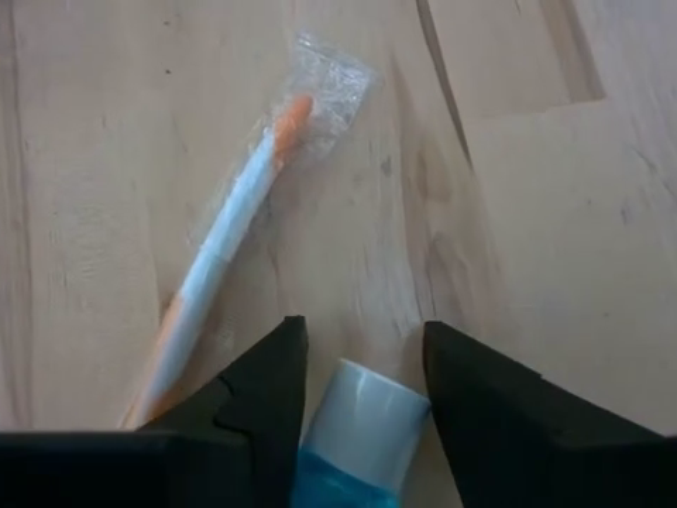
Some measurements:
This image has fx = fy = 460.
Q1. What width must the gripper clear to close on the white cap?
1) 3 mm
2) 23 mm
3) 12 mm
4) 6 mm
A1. 2) 23 mm

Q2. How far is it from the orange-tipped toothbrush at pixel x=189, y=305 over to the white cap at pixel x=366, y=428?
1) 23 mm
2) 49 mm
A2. 2) 49 mm

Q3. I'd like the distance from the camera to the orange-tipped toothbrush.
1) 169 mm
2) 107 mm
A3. 2) 107 mm

